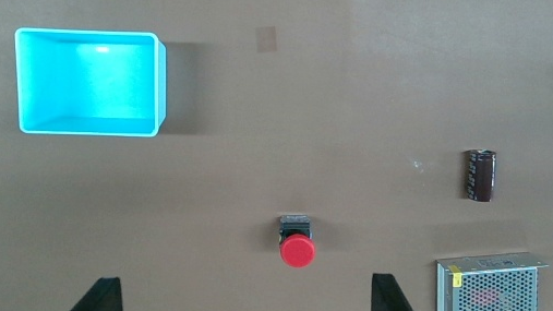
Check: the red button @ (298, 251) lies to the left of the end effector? No.
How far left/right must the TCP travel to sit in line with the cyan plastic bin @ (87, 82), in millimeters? 219 millimeters to the left.
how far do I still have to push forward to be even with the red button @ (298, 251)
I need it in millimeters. About 306 millimeters.
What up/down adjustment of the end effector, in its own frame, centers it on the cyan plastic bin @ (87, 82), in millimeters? 84 millimeters up.
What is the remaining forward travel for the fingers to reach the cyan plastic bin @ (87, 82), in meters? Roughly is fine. About 0.36 meters.
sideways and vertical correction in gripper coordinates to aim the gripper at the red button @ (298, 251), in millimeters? 35 millimeters to the right, then 107 millimeters down.
